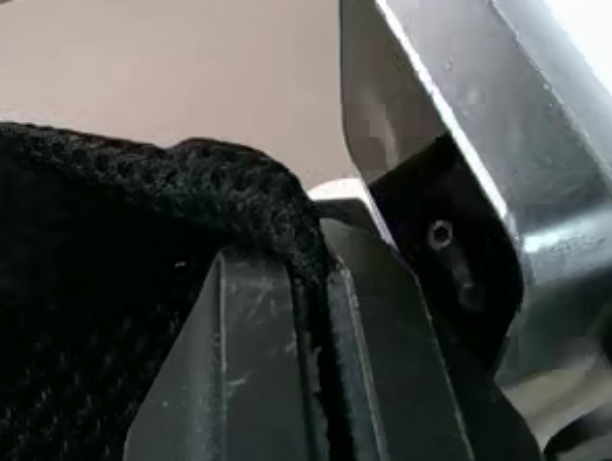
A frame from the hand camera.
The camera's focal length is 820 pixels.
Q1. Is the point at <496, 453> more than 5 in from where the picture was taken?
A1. No.

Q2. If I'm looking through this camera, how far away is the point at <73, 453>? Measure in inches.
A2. 4.0 in.

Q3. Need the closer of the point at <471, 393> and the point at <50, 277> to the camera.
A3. The point at <471, 393>.

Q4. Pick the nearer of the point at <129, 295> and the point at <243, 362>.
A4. The point at <243, 362>.

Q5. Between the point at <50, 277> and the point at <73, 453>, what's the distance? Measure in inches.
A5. 0.9 in.

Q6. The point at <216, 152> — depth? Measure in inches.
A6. 3.9 in.

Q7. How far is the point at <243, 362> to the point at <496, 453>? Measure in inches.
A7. 0.8 in.

